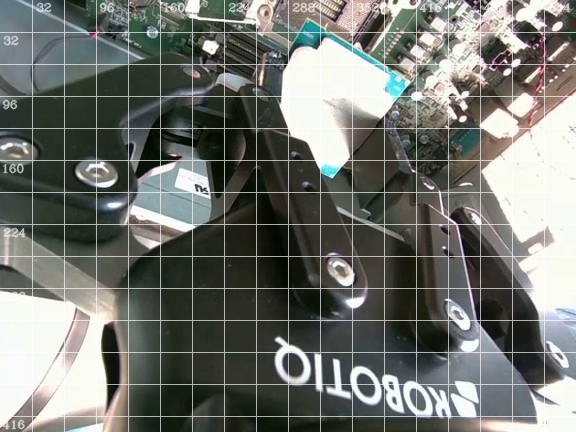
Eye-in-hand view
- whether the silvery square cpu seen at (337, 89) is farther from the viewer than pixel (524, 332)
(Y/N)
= Y.
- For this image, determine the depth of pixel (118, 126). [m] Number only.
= 0.070
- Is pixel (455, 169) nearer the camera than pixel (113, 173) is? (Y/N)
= N.
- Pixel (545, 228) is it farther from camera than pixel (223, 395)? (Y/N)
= Y.
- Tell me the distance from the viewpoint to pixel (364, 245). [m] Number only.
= 0.080
